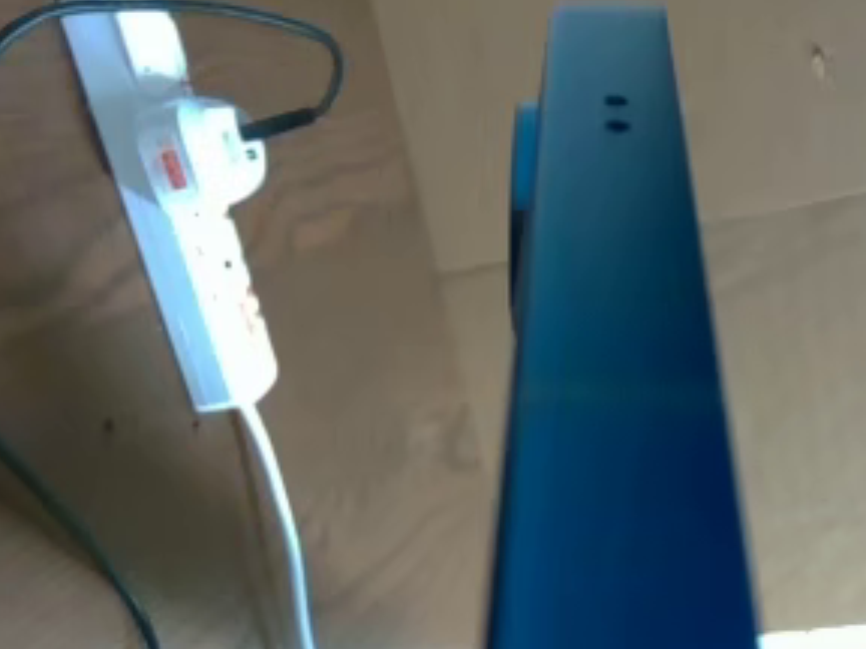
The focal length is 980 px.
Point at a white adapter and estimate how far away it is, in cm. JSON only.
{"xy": [187, 166], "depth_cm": 44.4}
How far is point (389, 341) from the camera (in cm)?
76.9
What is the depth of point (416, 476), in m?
0.79
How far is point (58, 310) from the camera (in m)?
0.42
